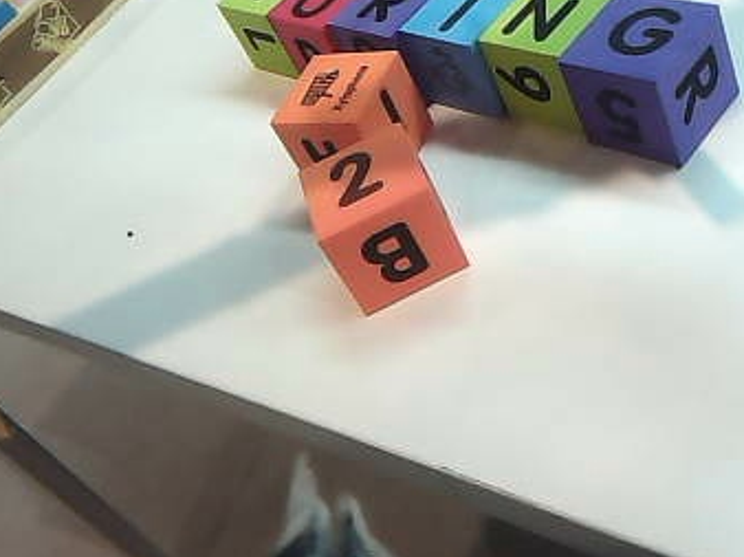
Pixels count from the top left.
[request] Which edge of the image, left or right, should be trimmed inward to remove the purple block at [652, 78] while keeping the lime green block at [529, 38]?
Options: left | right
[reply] right
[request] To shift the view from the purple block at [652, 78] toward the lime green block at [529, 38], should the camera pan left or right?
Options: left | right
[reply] left
